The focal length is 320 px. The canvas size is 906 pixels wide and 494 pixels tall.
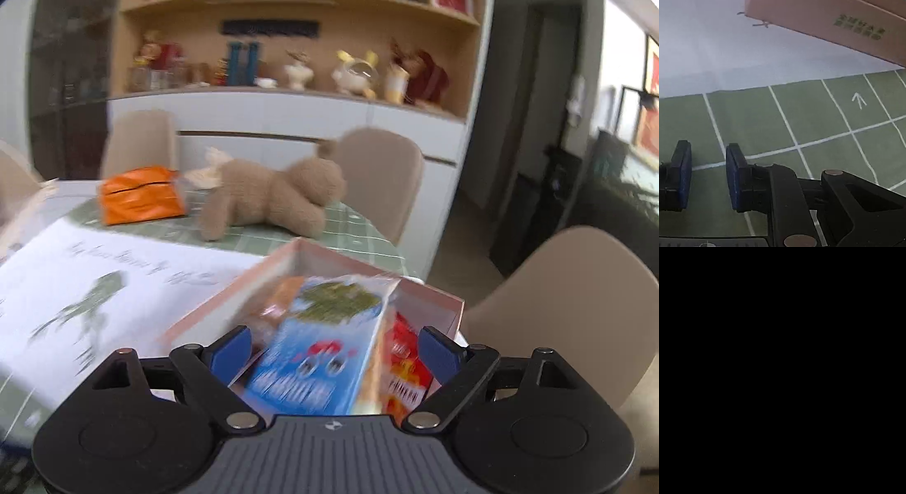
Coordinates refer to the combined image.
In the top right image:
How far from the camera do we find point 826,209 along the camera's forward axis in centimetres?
9.6

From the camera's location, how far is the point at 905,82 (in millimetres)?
294

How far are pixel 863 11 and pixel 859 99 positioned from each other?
2.85 inches

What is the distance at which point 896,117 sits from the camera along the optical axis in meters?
0.260

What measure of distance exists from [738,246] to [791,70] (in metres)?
0.186

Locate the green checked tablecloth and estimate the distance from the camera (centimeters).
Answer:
[812,125], 21.7 centimeters

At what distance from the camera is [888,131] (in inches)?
9.68

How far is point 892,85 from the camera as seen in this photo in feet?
0.926

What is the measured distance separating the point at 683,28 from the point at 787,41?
0.086 meters

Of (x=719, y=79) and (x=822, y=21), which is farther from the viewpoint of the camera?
(x=822, y=21)

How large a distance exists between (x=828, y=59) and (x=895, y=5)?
7.7cm

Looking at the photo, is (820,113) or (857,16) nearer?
(820,113)

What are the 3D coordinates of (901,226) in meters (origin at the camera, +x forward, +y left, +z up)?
(0.073, -0.031, -0.026)

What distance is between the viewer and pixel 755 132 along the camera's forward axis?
19.6cm

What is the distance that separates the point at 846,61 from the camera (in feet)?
0.895

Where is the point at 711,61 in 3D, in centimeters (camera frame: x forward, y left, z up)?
(21.2, 4.9, 4.3)

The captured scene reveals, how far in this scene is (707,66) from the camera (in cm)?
20.8

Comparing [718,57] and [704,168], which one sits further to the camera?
[718,57]
